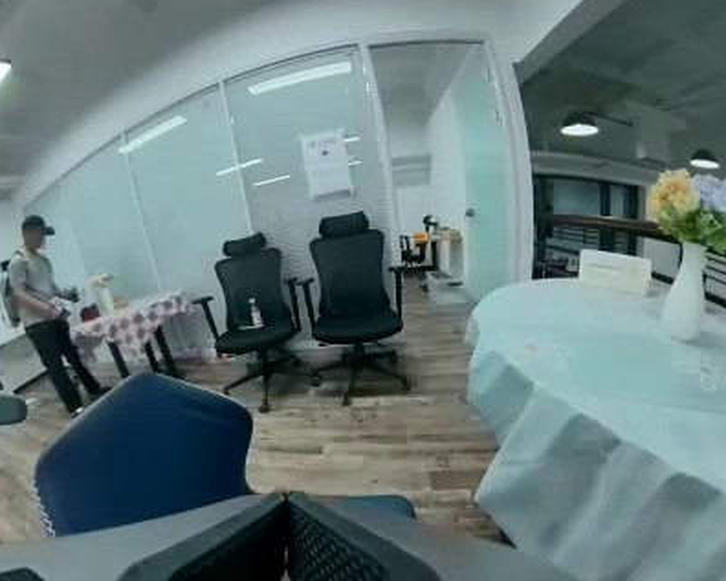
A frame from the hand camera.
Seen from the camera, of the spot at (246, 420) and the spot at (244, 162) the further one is the spot at (244, 162).
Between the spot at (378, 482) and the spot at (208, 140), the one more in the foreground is the spot at (378, 482).
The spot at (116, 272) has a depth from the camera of two hundred twenty centimetres.
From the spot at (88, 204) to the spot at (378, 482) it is three hundred fifty-eight centimetres.
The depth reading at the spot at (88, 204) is two hundred six centimetres.
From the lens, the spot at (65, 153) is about one hundred ninety-six centimetres away.
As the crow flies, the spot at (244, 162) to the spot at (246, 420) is two hundred fourteen centimetres.
